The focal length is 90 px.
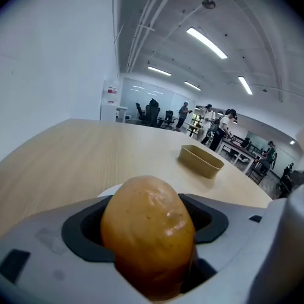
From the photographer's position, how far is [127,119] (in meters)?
4.504

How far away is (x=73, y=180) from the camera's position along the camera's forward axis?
136mm

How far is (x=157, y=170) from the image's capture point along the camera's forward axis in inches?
9.49

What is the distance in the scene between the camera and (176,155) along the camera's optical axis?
0.351 metres

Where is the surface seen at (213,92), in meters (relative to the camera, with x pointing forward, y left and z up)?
(4.054, -3.595, 3.352)

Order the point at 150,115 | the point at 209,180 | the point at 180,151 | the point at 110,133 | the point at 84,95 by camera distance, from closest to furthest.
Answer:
the point at 209,180 → the point at 180,151 → the point at 110,133 → the point at 84,95 → the point at 150,115

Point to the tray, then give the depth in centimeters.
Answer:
(200, 160), 26.9 centimeters

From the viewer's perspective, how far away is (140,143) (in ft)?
1.220

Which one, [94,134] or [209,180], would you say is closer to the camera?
[209,180]

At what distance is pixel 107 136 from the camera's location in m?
0.358

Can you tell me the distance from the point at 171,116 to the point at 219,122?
3.227m

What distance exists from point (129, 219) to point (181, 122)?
4.177 metres

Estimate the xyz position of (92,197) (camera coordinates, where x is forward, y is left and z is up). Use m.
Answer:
(0.122, 0.099, -0.077)

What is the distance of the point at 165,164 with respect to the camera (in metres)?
0.275

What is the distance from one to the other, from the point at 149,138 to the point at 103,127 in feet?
0.878

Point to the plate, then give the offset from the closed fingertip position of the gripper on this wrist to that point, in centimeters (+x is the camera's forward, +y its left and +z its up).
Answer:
[108,190], offset (2.7, 7.3, -1.4)

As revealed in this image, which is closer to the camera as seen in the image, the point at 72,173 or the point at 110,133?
the point at 72,173

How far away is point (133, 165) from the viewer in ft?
0.764

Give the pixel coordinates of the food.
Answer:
(148, 232)

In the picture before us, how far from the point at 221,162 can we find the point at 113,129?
537 millimetres
